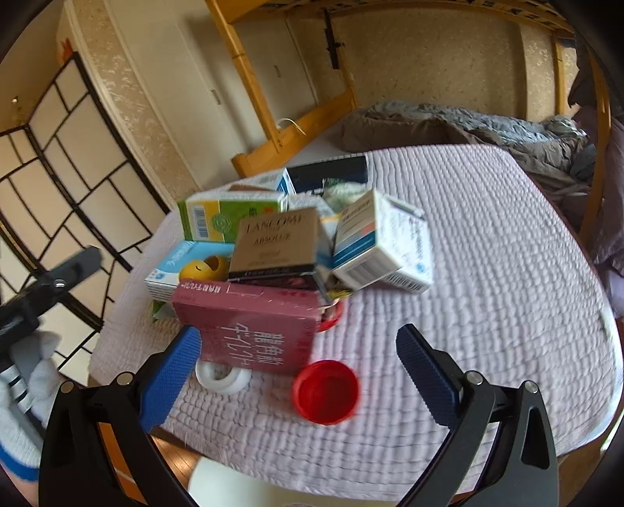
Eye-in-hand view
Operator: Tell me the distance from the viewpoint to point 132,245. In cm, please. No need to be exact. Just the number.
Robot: 147
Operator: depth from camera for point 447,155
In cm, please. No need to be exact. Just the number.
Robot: 30
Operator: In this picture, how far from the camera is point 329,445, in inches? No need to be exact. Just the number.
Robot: 5
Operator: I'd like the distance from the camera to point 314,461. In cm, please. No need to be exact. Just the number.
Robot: 12
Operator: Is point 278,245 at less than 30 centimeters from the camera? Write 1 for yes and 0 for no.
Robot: 1
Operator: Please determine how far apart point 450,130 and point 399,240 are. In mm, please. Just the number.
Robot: 1060
